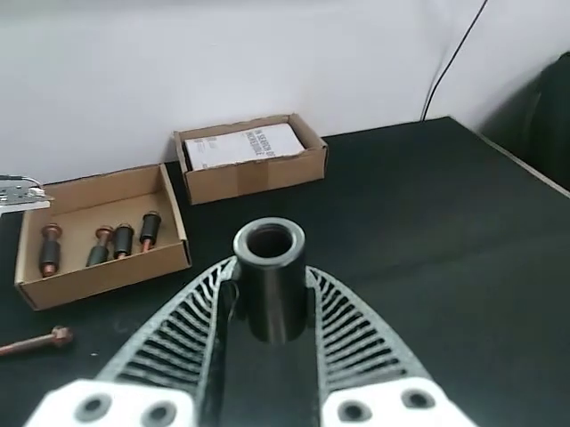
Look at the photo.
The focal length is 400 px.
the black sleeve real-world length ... 1.6 inches
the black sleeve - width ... 0.8 inches
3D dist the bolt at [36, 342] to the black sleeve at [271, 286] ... 13.3 inches
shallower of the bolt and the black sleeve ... the black sleeve
